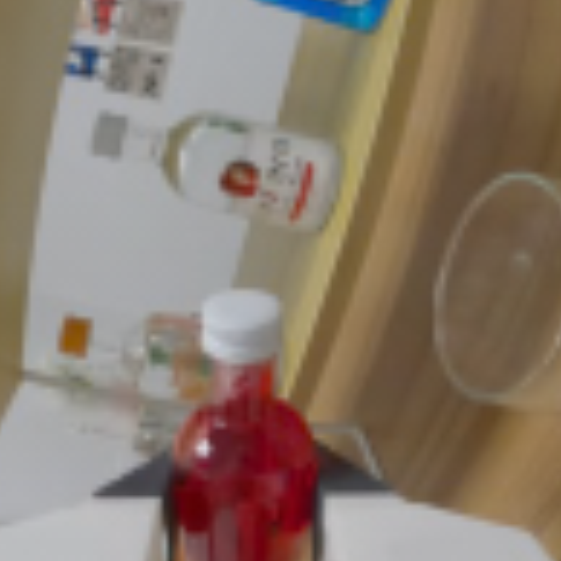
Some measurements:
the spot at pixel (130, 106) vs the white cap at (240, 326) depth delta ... 173 centimetres
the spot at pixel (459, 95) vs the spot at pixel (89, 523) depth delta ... 32 centimetres
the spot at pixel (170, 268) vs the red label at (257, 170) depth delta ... 193 centimetres
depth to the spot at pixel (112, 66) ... 176 centimetres
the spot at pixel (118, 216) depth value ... 199 centimetres
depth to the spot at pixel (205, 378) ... 21 centimetres
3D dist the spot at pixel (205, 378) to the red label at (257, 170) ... 9 centimetres
